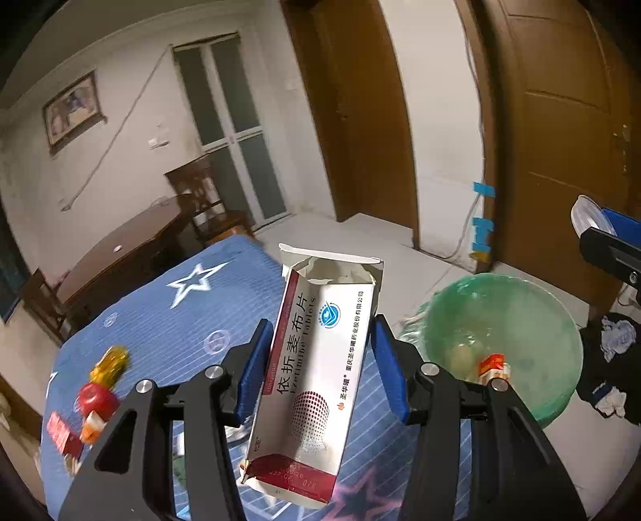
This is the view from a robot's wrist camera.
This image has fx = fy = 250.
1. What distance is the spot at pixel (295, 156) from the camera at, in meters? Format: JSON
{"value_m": 2.32}
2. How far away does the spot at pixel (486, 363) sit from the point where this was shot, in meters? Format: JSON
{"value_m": 0.31}
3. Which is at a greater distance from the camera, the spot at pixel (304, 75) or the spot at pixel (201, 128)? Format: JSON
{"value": "spot at pixel (201, 128)"}
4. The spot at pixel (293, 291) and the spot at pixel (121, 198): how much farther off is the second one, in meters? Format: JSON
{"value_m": 1.41}
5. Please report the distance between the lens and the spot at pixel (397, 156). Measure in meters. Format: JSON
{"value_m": 1.60}
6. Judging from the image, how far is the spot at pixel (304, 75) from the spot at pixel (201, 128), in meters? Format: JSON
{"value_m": 1.04}
